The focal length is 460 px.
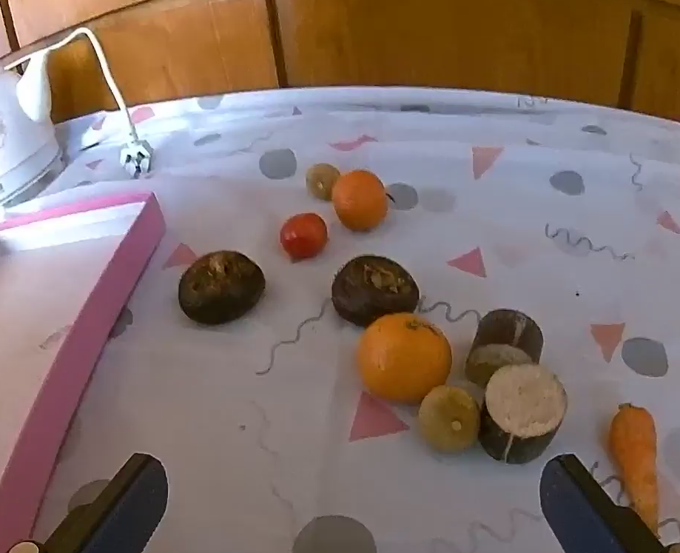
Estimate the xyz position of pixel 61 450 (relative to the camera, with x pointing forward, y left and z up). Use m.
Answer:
(0.177, 0.135, -0.080)

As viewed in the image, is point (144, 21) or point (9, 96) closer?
point (9, 96)

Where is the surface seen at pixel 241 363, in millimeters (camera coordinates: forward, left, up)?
(217, 48, -42)

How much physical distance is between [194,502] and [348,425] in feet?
0.239

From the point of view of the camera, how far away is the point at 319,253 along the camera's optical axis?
0.928ft

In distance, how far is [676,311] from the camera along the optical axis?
0.222 m

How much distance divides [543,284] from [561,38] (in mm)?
319

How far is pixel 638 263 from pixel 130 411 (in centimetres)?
31.5

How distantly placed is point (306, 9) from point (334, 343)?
374 mm

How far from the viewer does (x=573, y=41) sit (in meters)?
0.393

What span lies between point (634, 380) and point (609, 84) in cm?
37.9

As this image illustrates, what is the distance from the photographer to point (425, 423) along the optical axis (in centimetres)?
17.0

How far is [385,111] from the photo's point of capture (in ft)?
1.511

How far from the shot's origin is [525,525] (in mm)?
143

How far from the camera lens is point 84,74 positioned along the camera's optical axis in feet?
1.570

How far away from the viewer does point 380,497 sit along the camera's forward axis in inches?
6.26

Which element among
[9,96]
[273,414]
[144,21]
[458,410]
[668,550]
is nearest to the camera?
[668,550]

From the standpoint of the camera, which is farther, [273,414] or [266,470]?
[273,414]

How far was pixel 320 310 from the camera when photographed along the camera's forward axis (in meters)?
0.244

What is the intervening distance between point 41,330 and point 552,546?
0.977 feet

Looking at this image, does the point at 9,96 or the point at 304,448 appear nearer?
the point at 304,448

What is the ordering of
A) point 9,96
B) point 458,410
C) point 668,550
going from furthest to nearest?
1. point 9,96
2. point 458,410
3. point 668,550

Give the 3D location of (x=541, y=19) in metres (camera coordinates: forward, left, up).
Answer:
(0.386, -0.204, 0.273)
